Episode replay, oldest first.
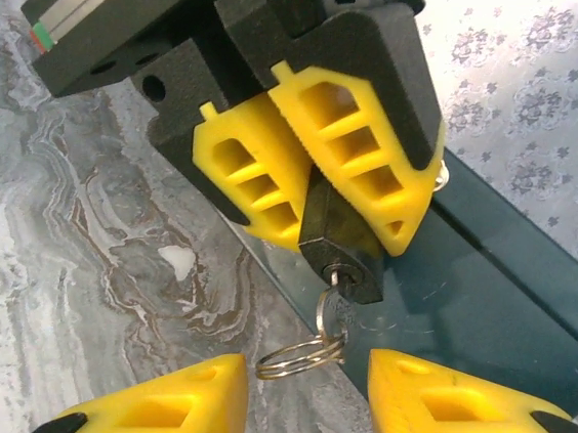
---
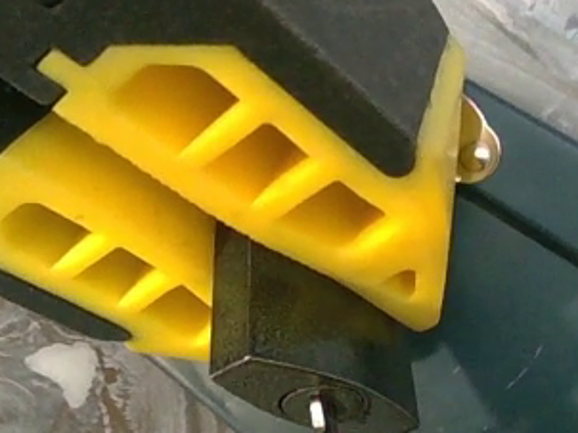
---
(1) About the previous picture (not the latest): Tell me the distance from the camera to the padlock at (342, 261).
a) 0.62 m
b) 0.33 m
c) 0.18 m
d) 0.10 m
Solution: d) 0.10 m
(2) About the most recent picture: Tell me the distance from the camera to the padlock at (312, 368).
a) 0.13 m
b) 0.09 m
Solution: b) 0.09 m
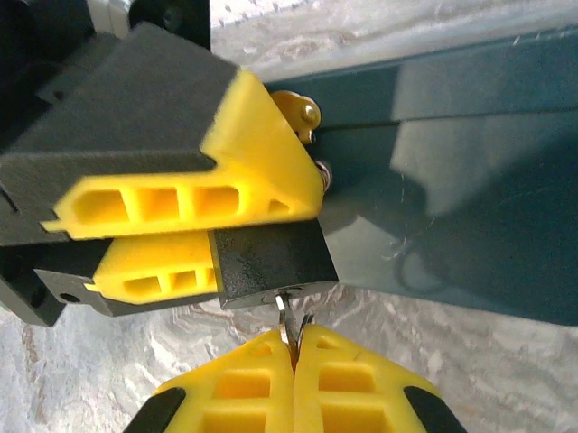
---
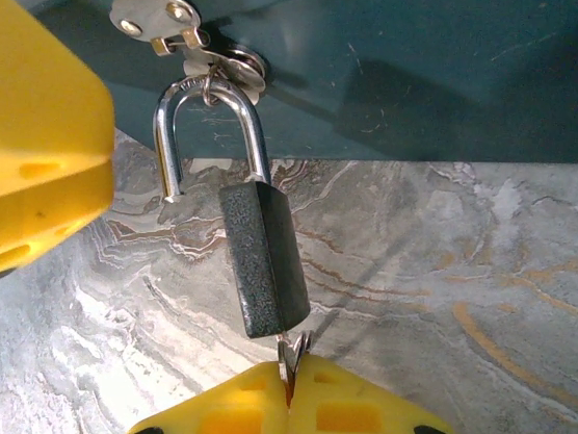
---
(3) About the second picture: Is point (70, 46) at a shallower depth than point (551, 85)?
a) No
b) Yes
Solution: b) Yes
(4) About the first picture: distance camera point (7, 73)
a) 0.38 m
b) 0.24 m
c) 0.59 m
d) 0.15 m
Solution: b) 0.24 m
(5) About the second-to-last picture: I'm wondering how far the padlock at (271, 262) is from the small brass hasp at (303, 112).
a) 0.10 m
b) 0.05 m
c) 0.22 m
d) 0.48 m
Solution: b) 0.05 m
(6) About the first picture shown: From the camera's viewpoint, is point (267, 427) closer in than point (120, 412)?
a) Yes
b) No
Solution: b) No
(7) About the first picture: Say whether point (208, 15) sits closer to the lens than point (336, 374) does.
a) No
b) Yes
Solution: b) Yes
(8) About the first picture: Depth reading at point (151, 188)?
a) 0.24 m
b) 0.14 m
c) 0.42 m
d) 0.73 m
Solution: a) 0.24 m
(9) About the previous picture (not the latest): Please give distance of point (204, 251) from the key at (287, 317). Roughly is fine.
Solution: 0.03 m
